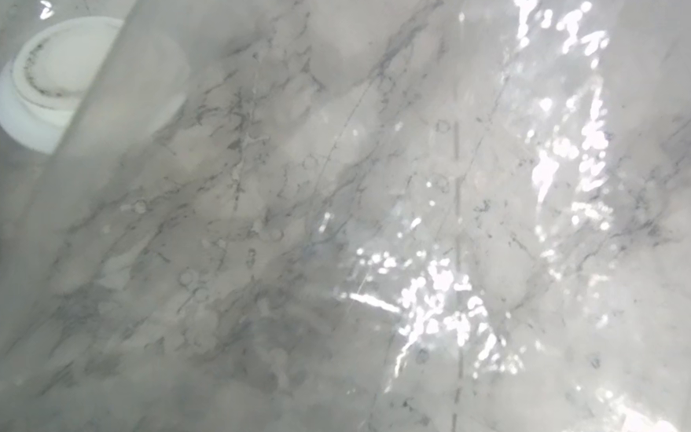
how far away is the surface at <208, 269> from the surface at <194, 210>
About 2.1cm.
Estimate how far from the lens the surface at <194, 210> is.
About 19.9cm.
How far is the surface at <178, 391> to the surface at <67, 113>?
About 10.7cm.
Find out if the surface at <491, 90> is farther than 48cm from the camera
Yes or no?
No.
Find the depth of the surface at <82, 268>.
About 19.6cm.
Depth comparison between the surface at <67, 113> and the surface at <178, 391>: which is farther?
The surface at <67, 113>.
Depth reading at the surface at <455, 390>?
About 17.1cm.
